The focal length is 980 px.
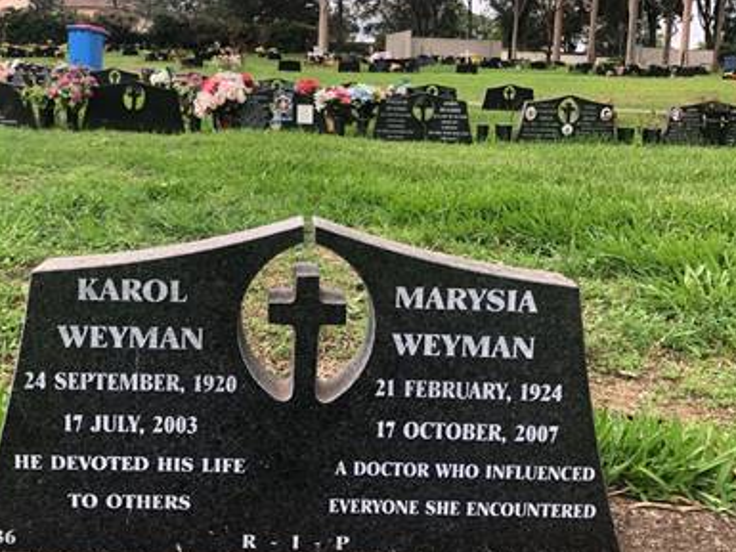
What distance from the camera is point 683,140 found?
1250 centimetres

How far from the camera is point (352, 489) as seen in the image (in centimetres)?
198

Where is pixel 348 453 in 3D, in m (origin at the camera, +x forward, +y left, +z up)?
(1.97, 0.04, -0.35)

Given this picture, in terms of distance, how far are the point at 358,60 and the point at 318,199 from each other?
97.7ft

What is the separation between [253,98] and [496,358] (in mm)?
10329

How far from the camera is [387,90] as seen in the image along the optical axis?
12525 mm

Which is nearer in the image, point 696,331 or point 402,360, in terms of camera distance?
point 402,360

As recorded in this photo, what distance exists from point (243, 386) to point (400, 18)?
65.0 meters

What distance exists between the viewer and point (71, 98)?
1105 centimetres

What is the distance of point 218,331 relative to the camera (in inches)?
75.2

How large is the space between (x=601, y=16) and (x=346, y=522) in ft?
222

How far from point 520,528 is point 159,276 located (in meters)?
0.88

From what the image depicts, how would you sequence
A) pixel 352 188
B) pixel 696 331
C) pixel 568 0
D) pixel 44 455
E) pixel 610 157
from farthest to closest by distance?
pixel 568 0
pixel 610 157
pixel 352 188
pixel 696 331
pixel 44 455

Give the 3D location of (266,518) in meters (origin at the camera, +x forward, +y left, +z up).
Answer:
(1.97, 0.20, -0.48)

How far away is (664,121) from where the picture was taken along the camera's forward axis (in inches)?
605

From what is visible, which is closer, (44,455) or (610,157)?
(44,455)

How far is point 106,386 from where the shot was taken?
6.27 feet

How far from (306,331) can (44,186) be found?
172 inches

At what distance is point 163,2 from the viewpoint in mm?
56444

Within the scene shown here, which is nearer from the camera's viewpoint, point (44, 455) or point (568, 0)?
point (44, 455)

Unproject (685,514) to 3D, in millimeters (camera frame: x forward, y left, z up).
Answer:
(2247, -703, -529)

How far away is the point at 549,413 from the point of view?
200 cm

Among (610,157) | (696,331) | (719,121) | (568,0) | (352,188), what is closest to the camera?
(696,331)
